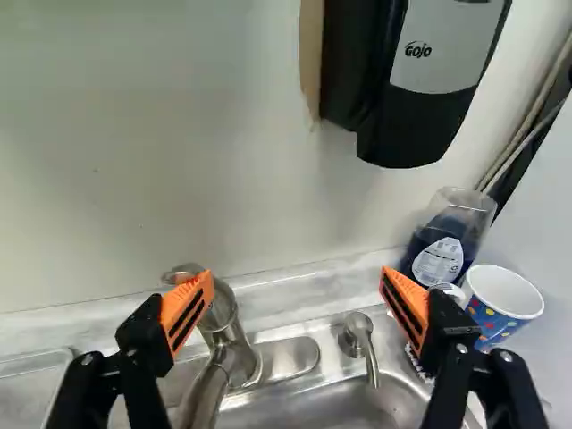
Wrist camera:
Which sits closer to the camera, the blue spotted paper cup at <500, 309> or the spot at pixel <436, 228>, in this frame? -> blue spotted paper cup at <500, 309>
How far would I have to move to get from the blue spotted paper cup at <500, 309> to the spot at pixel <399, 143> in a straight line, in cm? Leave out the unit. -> 25.5
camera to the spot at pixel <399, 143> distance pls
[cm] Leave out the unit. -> 17.9
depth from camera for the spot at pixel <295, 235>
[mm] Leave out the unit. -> 342
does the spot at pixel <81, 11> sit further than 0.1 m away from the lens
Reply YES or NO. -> YES
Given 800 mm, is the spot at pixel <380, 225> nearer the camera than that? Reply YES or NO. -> YES
